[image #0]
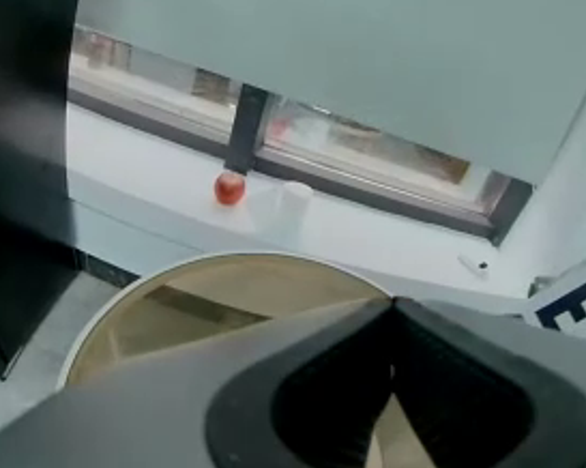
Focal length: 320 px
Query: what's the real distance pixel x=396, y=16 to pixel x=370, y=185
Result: Around 56.5 cm
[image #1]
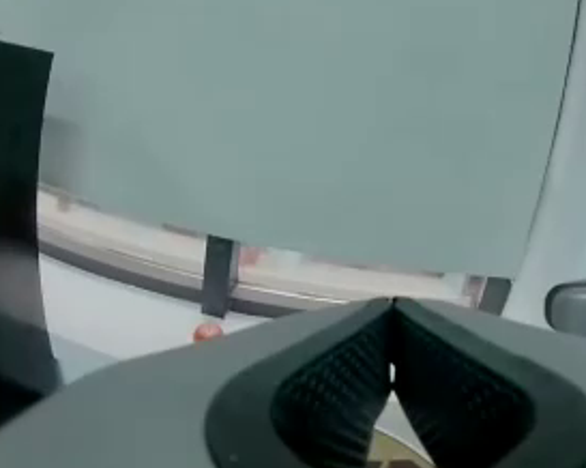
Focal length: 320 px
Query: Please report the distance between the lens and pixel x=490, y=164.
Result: Around 79.5 cm
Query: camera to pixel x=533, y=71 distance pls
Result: Around 68.1 cm
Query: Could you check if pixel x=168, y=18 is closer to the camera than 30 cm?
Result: No
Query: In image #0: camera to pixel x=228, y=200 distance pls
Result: Around 88.8 cm
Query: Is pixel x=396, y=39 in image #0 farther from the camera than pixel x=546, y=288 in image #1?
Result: No
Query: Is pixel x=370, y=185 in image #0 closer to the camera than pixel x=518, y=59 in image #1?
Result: No
